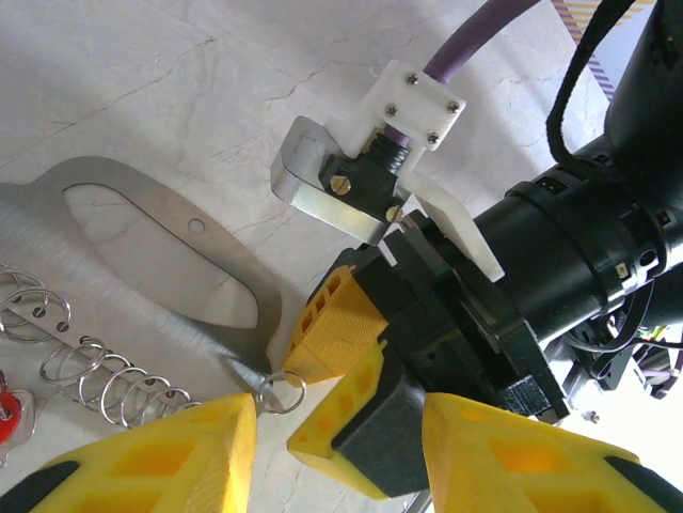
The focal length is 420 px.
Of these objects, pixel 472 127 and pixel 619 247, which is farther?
pixel 472 127

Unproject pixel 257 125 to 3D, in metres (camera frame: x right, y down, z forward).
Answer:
(-0.045, -0.077, 0.242)

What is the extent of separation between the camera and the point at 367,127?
4.74 inches

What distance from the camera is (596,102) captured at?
50.6cm

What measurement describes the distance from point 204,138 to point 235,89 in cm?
4.0

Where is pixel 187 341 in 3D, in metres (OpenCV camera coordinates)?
(-0.068, 0.038, 0.191)

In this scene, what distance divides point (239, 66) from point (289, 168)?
0.158 metres

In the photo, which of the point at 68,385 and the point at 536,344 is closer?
the point at 536,344

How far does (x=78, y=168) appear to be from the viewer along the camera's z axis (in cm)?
18.7

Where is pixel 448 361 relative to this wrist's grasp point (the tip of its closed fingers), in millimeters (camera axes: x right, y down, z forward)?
(34, -3, 36)

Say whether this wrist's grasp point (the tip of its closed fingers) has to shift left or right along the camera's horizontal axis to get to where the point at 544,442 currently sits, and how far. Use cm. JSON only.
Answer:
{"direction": "right", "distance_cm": 3.4}

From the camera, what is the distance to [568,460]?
6.4 cm

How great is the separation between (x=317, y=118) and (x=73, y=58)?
134 mm

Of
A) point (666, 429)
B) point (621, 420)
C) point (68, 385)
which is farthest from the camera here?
point (666, 429)

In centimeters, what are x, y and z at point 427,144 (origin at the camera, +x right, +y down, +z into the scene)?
(2.7, -3.3, 12.3)

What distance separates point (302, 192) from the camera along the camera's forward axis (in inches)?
4.91

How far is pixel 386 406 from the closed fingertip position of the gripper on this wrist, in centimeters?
4.0

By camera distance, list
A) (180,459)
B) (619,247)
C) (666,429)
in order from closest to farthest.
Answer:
(180,459), (619,247), (666,429)

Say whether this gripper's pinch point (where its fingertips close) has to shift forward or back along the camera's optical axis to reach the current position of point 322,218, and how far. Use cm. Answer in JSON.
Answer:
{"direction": "forward", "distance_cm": 3.6}

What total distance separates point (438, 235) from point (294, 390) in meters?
0.111

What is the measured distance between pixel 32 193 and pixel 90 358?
7.3 cm

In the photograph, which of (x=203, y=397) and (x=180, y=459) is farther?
(x=203, y=397)

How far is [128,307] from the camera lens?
18.2 centimetres

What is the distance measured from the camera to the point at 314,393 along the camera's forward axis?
21.6 centimetres

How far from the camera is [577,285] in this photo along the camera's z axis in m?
0.145

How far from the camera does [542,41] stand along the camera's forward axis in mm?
474

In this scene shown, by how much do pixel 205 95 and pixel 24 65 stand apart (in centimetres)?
8.1
